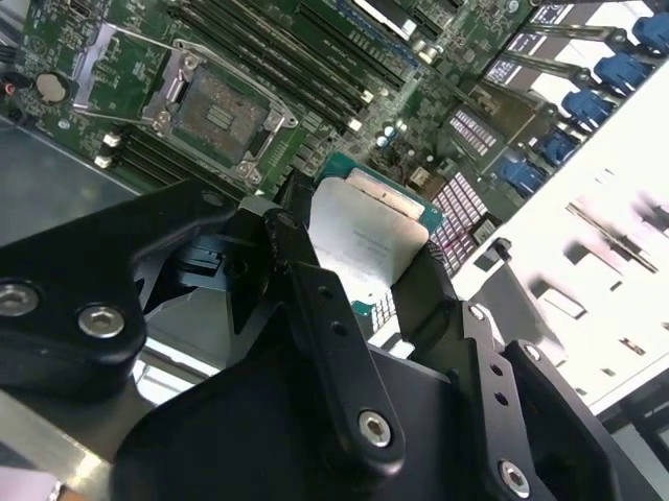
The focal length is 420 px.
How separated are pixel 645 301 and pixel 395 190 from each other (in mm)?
420

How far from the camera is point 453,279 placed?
210 millimetres

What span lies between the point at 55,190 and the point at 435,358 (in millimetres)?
294

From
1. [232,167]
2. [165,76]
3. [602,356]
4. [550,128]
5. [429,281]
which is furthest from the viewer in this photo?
[602,356]

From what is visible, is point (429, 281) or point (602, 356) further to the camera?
point (602, 356)

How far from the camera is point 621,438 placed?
166.0 cm

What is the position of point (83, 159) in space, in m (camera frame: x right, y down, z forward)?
(-0.203, -0.072, 0.333)

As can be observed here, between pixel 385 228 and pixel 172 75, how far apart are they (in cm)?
23.3

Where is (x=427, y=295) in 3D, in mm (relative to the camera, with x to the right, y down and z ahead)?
(31, 16, 137)

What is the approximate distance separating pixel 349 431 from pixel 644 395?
1.867 metres

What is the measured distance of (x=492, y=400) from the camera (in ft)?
0.275

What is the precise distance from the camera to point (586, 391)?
1.608 feet

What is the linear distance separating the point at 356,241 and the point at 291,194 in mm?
29

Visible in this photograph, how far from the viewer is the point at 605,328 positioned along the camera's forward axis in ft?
1.449

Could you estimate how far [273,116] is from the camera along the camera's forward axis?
0.315 metres

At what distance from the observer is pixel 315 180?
0.140m

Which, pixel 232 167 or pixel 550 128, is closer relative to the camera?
pixel 550 128

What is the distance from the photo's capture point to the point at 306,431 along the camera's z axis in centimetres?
6.8

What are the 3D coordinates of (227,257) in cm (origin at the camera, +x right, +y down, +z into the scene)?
(-2.7, 0.3, 10.7)

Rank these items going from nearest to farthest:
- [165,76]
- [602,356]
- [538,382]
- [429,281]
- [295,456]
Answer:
1. [295,456]
2. [538,382]
3. [429,281]
4. [165,76]
5. [602,356]

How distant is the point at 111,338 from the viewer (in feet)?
0.202

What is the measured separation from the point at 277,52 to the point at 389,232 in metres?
0.209

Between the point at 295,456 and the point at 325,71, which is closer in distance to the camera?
the point at 295,456
